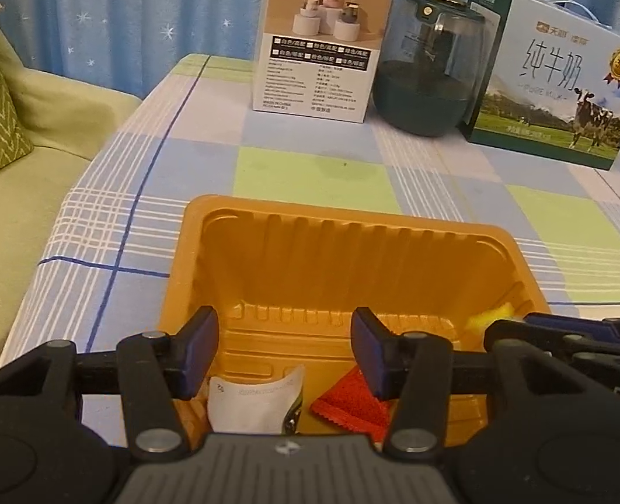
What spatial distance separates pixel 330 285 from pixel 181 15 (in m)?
0.779

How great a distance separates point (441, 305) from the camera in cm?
29.6

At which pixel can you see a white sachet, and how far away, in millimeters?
(254, 401), 199 millimeters

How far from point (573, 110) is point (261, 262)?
0.490 m

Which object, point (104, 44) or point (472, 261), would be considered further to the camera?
point (104, 44)

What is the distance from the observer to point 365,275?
0.907 ft

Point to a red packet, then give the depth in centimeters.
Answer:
(351, 410), 22.4 centimeters

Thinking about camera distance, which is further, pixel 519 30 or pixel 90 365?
pixel 519 30

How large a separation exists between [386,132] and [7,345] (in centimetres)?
44.0

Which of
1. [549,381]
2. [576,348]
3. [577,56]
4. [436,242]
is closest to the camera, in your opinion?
[549,381]

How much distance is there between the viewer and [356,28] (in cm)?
42.4

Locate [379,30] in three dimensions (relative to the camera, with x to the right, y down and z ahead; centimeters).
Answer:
(7.8, -23.8, 42.7)

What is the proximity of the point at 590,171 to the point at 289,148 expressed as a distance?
449 mm

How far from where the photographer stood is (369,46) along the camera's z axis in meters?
0.439

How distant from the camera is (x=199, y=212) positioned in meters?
0.239

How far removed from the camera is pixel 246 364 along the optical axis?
24.9 cm

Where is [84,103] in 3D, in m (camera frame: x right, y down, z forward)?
(-0.504, -0.324, 0.841)

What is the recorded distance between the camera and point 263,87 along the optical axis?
46.3cm

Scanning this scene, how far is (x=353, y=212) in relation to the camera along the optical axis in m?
0.264
